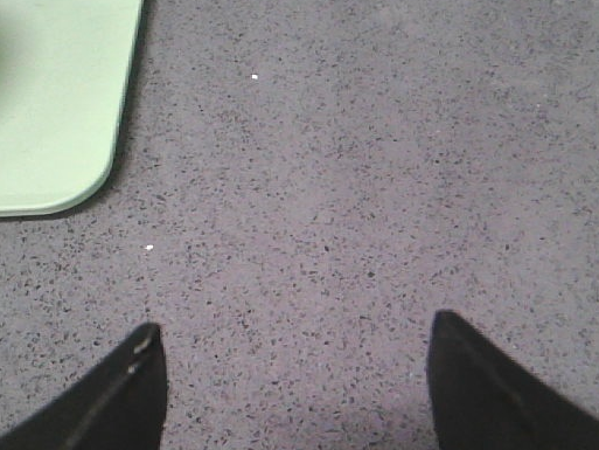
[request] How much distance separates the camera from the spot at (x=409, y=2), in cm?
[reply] around 42.4 cm
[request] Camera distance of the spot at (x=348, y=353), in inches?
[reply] around 10.6 in
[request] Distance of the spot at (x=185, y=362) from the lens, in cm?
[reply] around 26.9 cm
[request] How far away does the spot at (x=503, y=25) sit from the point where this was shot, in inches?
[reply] around 16.0 in
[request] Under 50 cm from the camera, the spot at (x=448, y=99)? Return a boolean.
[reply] true
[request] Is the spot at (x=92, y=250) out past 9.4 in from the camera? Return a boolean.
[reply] true
